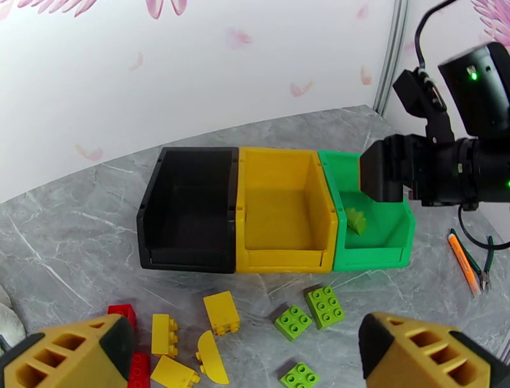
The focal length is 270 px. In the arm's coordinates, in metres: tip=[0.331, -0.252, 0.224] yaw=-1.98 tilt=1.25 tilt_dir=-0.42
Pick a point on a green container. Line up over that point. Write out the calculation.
Green container: pixel (388, 249)
Spot straight below the gripper: (241, 380)
Gap right in the image: about 0.194 m
Gap up in the image: about 0.145 m
Image right, in the arm's axes = (cos(yaw), sin(yaw)) = (cos(-1.98), sin(-1.98)) = (-0.398, -0.917)
Image up, in the arm's axes = (-sin(yaw), cos(yaw)) = (0.917, -0.398)
Move = gap right * image right + gap up * image up = 0.194 * (-0.398, -0.917) + 0.145 * (0.917, -0.398) = (0.056, -0.236) m
Goal = tip + move = (0.331, -0.252) + (0.056, -0.236) = (0.387, -0.488) m
Distance to move = sqrt(0.056^2 + (-0.236)^2) = 0.243 m
Lined up to begin with (within 0.02 m)? 0.243 >= 0.02, so no
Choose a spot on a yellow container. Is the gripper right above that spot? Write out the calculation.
Yellow container: pixel (285, 214)
Spot straight below the gripper: (241, 380)
Gap right in the image: about 0.066 m
Gap up in the image: about 0.242 m
Image right, in the arm's axes = (cos(yaw), sin(yaw)) = (cos(-1.98), sin(-1.98)) = (-0.398, -0.917)
Image up, in the arm's axes = (-sin(yaw), cos(yaw)) = (0.917, -0.398)
Move = gap right * image right + gap up * image up = 0.066 * (-0.398, -0.917) + 0.242 * (0.917, -0.398) = (0.196, -0.157) m
Goal = tip + move = (0.331, -0.252) + (0.196, -0.157) = (0.527, -0.409) m
Distance to move = sqrt(0.196^2 + (-0.157)^2) = 0.251 m
Lined up (within 0.02 m)? 0.251 >= 0.02, so no
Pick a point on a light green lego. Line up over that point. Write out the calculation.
Light green lego: pixel (324, 306)
Spot straight below the gripper: (241, 380)
Gap right in the image: about 0.098 m
Gap up in the image: about 0.084 m
Image right, in the arm's axes = (cos(yaw), sin(yaw)) = (cos(-1.98), sin(-1.98)) = (-0.398, -0.917)
Image up, in the arm's axes = (-sin(yaw), cos(yaw)) = (0.917, -0.398)
Move = gap right * image right + gap up * image up = 0.098 * (-0.398, -0.917) + 0.084 * (0.917, -0.398) = (0.038, -0.123) m
Goal = tip + move = (0.331, -0.252) + (0.038, -0.123) = (0.369, -0.375) m
Distance to move = sqrt(0.038^2 + (-0.123)^2) = 0.129 m
Lined up to begin with (within 0.02 m)? 0.129 >= 0.02, so no
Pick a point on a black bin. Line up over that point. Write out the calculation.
Black bin: pixel (187, 212)
Spot straight below the gripper: (241, 380)
Gap right in the image: about -0.087 m
Gap up in the image: about 0.245 m
Image right, in the arm's axes = (cos(yaw), sin(yaw)) = (cos(-1.98), sin(-1.98)) = (-0.398, -0.917)
Image up, in the arm's axes = (-sin(yaw), cos(yaw)) = (0.917, -0.398)
Move = gap right * image right + gap up * image up = -0.087 * (-0.398, -0.917) + 0.245 * (0.917, -0.398) = (0.259, -0.018) m
Goal = tip + move = (0.331, -0.252) + (0.259, -0.018) = (0.590, -0.270) m
Distance to move = sqrt(0.259^2 + (-0.018)^2) = 0.260 m
Lined up to begin with (within 0.02 m)? 0.260 >= 0.02, so no
